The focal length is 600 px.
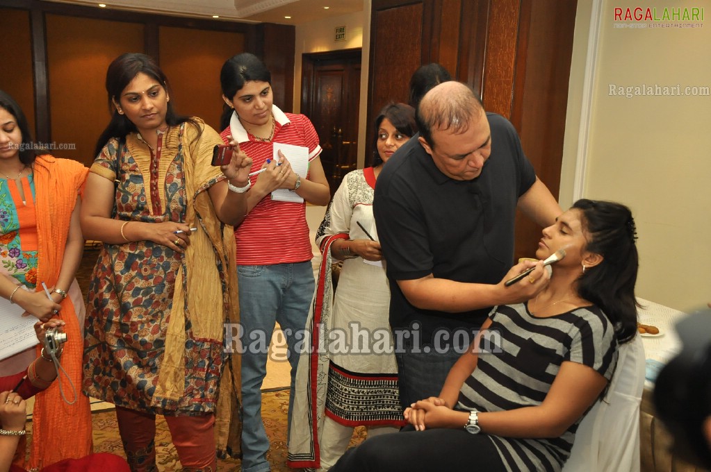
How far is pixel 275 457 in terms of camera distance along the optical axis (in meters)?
2.50

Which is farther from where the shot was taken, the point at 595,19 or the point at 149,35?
the point at 149,35

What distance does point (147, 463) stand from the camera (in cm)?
214

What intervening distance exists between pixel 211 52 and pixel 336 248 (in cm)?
720

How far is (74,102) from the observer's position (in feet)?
26.1

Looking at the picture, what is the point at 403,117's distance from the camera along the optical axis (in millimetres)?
2182

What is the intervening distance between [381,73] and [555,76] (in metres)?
1.38

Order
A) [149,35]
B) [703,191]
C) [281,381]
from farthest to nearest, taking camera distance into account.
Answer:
[149,35] → [281,381] → [703,191]

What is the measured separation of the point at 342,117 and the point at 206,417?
245 inches

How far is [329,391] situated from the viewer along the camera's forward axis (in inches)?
88.0

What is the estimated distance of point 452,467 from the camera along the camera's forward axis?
139 centimetres

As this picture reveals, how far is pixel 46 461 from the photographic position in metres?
2.02

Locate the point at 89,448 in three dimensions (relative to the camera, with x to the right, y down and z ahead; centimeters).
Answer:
(-93, 74, 208)

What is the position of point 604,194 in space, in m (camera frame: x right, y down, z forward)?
(1.32, -0.22, 3.18)

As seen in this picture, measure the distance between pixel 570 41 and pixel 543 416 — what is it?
2.43 metres

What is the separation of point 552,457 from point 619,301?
1.38 feet

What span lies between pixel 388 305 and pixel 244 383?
23.9 inches

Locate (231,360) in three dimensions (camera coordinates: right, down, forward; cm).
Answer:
(-44, 44, 212)

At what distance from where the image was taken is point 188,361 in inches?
76.7

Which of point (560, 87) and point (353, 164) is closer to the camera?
point (560, 87)

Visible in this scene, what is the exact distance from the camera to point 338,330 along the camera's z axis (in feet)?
7.22

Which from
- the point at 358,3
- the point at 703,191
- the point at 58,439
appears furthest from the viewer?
the point at 358,3

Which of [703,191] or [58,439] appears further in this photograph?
[703,191]
